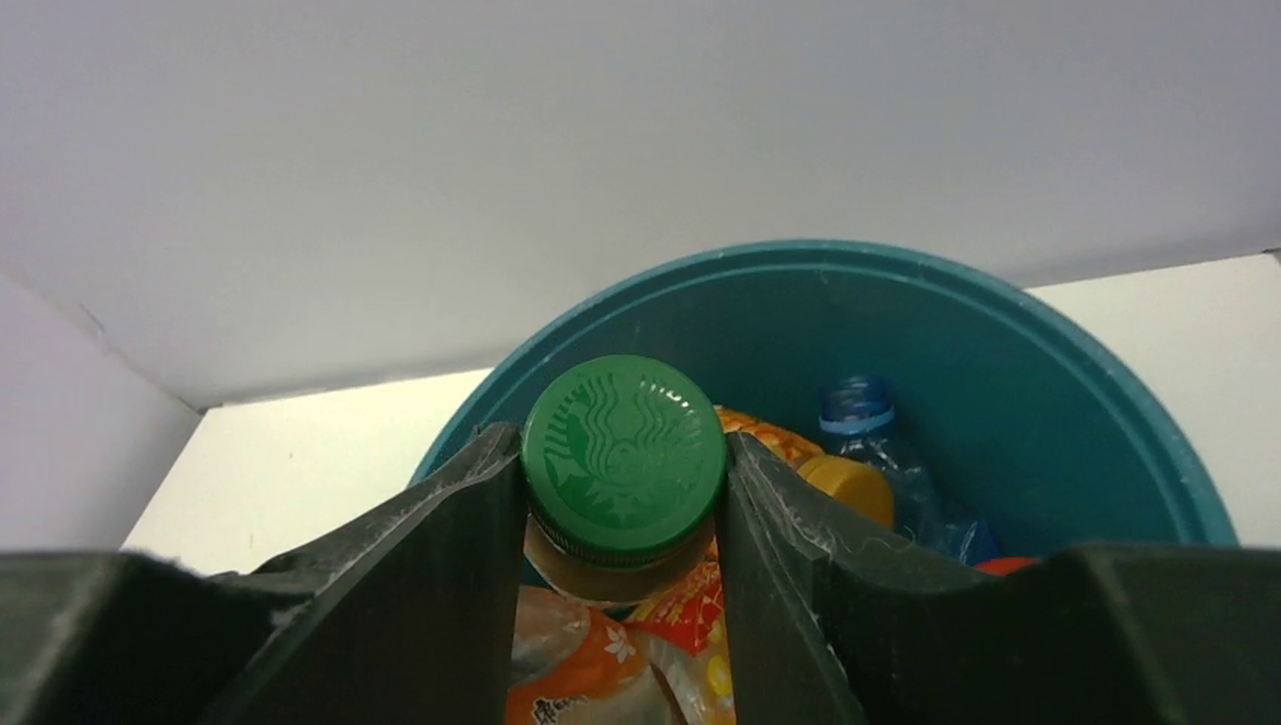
Measured across, the bottle at pixel 624,438 comes to 34 millimeters.
Of the bottle at pixel 624,438 and the bin at pixel 1052,444, nearest the camera position is the bottle.
Taking its longest dimension, the bottle at pixel 624,438 measures about 48 millimeters.
